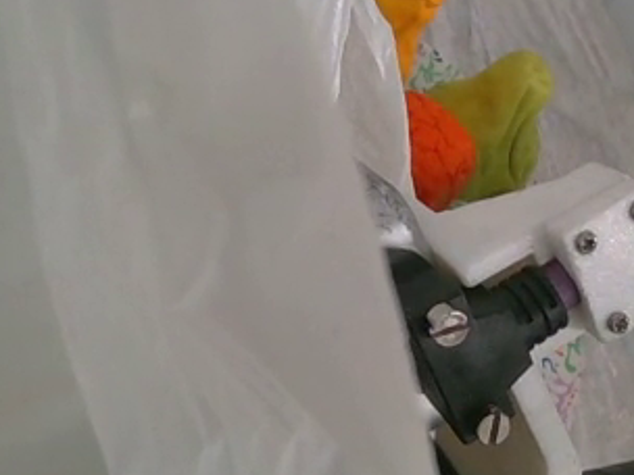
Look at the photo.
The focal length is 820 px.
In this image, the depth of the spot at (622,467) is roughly 0.170 m.
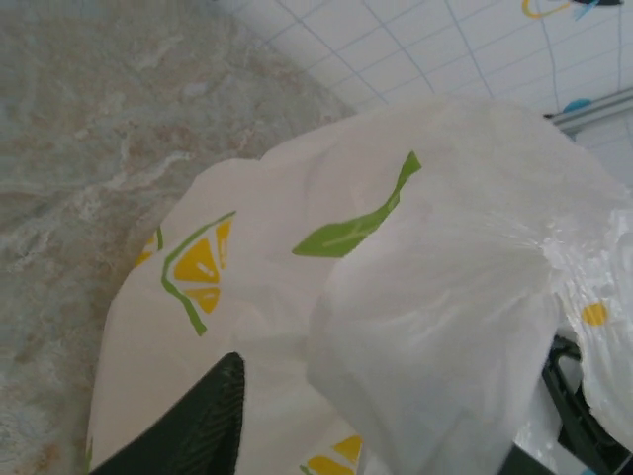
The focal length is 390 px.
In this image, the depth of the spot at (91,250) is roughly 0.263 m.
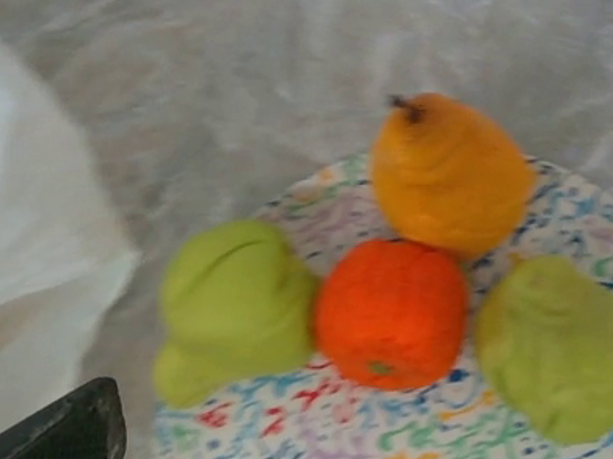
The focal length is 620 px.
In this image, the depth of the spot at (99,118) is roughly 0.377 m.
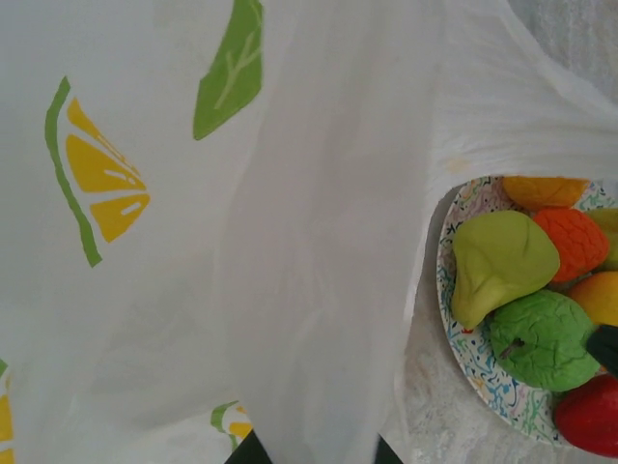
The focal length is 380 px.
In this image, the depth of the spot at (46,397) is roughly 0.208 m.
